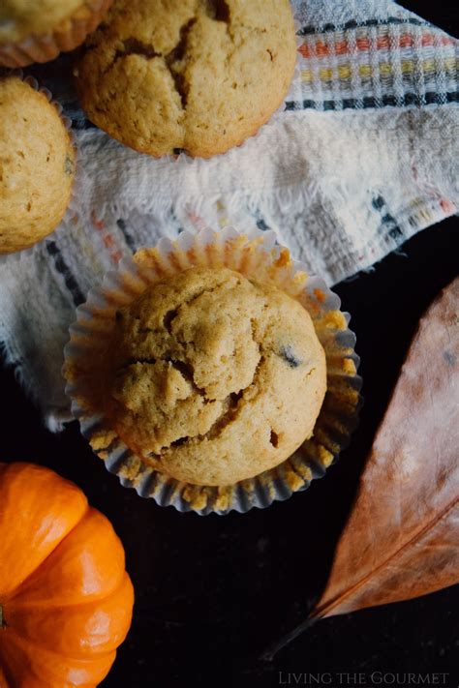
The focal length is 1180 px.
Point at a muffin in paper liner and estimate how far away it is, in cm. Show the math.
Pixel: (246, 262)
Edge pixels: (95, 288), (342, 448)
Apparent size = √((342 - 95)² + (448 - 288)²) = 294 px
Actual size ≈ 9.7 cm
Distance = focal length · actual size / apparent size = 1180 · 9.7 / 294 = 38.9 cm
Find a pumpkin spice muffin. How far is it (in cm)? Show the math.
Pixel: (212, 376)
Edge pixels: (96, 380), (324, 373)
Apparent size = √((324 - 96)² + (380 - 373)²) = 228 px
Actual size ≈ 6.9 cm
Distance = focal length · actual size / apparent size = 1180 · 6.9 / 228 = 35.7 cm
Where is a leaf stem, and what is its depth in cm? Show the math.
Pixel: (287, 639)
Edge pixels: (261, 659), (317, 616)
Apparent size = √((317 - 261)² + (659 - 616)²) = 71 px
Actual size ≈ 2.4 cm
Distance = focal length · actual size / apparent size = 1180 · 2.4 / 71 = 39.9 cm
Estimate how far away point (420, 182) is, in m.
0.403
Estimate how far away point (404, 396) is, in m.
0.391
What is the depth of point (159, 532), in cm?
41.6
